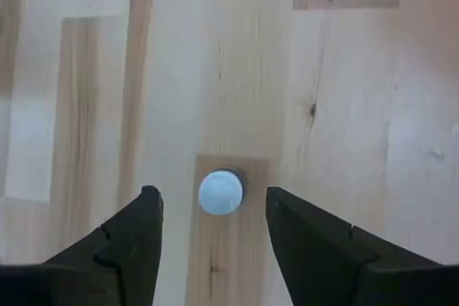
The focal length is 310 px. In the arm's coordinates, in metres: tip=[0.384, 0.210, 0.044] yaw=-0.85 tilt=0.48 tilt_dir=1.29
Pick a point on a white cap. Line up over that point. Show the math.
White cap: pixel (221, 187)
Going straight down, the gripper lands at: (220, 193)
Gap right in the image ≈ 0.001 m
Gap up in the image ≈ 0.002 m
Image right, in the arm's axes = (cos(yaw), sin(yaw)) = (cos(-0.85), sin(-0.85)) = (0.660, -0.751)
Image up, in the arm's axes = (-sin(yaw), cos(yaw)) = (0.751, 0.660)
Move = gap right * image right + gap up * image up = 0.001 * (0.660, -0.751) + 0.002 * (0.751, 0.660) = (0.002, 0.001) m
Goal = tip + move = (0.384, 0.210) + (0.002, 0.001) = (0.386, 0.211) m
Distance to move = sqrt(0.002^2 + 0.001^2) = 0.002 m
Lined up to begin with (within 0.02 m)? 0.002 < 0.02, so yes
